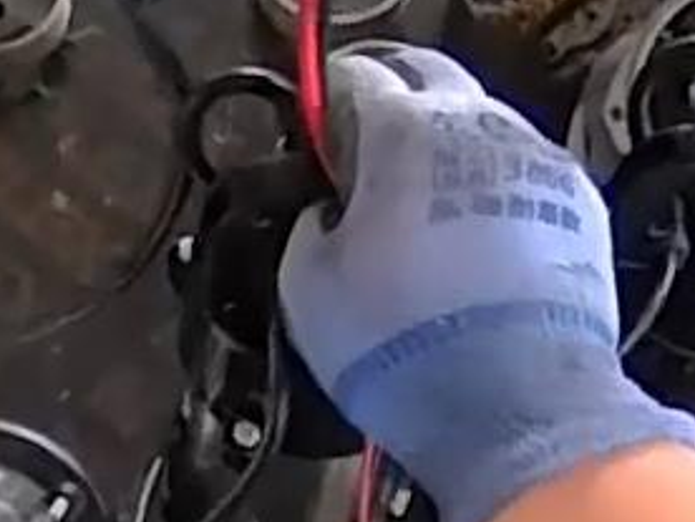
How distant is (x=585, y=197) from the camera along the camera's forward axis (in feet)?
1.34

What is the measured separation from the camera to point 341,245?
385 millimetres

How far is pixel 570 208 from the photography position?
402 millimetres

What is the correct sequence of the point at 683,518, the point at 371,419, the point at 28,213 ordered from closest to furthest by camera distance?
the point at 683,518 < the point at 371,419 < the point at 28,213

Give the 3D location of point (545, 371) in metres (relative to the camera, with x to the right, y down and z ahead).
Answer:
(0.050, 0.028, 0.369)

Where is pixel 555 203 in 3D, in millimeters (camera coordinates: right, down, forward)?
(57, -16, 397)

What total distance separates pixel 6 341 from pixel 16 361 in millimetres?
12

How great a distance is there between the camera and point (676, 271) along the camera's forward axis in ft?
1.53

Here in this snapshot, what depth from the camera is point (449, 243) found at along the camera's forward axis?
37.6 centimetres

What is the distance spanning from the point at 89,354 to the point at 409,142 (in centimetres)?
38.5

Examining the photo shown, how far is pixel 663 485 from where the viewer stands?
35.7 centimetres

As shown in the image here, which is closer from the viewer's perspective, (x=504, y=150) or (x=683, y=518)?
(x=683, y=518)

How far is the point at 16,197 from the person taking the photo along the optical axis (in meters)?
0.76

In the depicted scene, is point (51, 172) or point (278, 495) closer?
point (278, 495)

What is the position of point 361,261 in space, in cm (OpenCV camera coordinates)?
(0.4, 0.0, 38.1)

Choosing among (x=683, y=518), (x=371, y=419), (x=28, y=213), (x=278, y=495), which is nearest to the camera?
(x=683, y=518)

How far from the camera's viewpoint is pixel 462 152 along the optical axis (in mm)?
380

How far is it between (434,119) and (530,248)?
0.140 ft

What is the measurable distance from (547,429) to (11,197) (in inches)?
18.35

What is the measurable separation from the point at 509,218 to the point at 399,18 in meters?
0.46

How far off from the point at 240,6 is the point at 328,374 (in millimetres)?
483

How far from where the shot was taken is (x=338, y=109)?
0.40 m

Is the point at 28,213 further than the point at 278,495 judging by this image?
Yes
